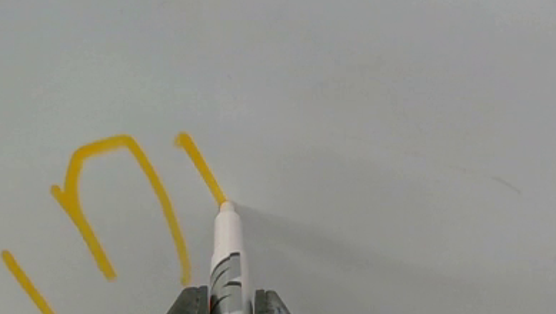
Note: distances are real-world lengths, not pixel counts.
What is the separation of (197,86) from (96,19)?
32mm

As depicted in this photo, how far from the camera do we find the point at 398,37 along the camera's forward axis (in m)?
0.181

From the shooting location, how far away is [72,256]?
0.178 meters

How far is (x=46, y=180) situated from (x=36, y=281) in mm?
33

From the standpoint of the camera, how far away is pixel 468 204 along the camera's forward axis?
0.208 meters

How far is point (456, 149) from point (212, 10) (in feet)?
0.291

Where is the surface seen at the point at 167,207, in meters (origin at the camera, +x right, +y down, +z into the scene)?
(-0.033, 0.015, 0.181)

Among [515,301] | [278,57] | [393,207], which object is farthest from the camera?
[515,301]

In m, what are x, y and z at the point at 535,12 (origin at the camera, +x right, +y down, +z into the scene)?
(0.075, -0.042, 0.188)

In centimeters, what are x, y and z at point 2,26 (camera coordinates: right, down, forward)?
(-6.9, -3.2, 15.2)

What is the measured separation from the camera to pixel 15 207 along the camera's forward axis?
168 millimetres

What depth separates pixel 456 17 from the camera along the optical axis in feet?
0.601

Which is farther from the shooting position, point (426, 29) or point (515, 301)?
point (515, 301)

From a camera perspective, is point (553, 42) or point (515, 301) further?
point (515, 301)

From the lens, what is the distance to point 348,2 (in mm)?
174

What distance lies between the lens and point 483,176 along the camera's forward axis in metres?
0.205

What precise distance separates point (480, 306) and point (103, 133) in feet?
0.483

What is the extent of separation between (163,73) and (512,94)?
0.351 feet

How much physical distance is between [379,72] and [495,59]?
3.7 centimetres

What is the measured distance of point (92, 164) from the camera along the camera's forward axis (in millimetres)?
170

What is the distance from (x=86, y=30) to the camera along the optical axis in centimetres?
15.8

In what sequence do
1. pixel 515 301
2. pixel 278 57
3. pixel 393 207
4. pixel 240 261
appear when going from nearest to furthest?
pixel 240 261 < pixel 278 57 < pixel 393 207 < pixel 515 301

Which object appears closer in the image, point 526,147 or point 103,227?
point 103,227
